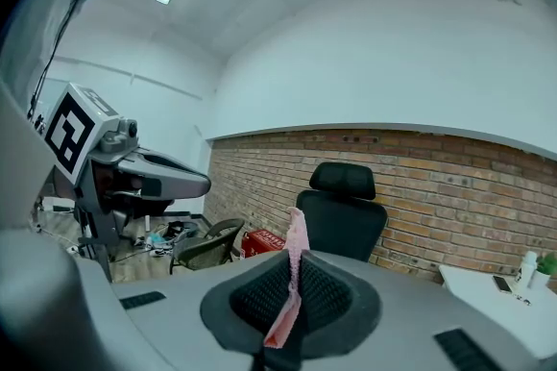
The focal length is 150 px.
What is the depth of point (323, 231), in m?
0.834
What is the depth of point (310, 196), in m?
0.944
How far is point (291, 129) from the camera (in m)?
1.188
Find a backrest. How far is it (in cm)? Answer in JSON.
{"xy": [346, 224], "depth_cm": 79.7}
